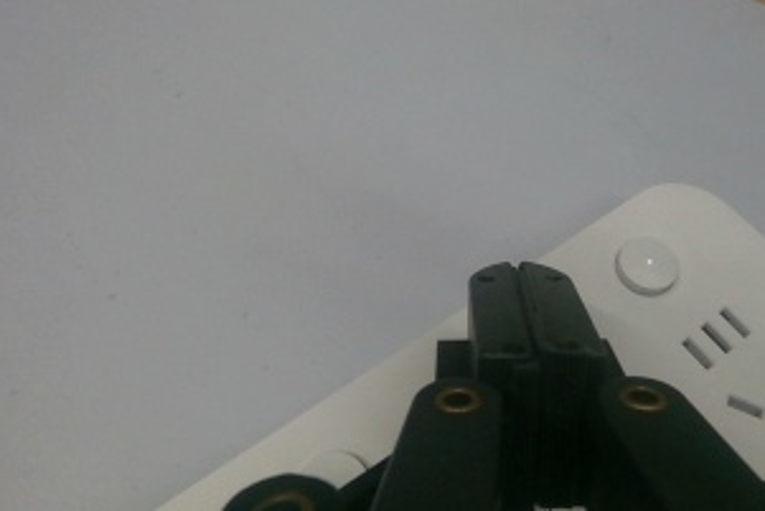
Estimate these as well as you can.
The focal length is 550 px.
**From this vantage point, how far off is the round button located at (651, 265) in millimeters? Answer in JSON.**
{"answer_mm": 127}

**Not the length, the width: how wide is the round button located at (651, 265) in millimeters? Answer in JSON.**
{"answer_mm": 14}

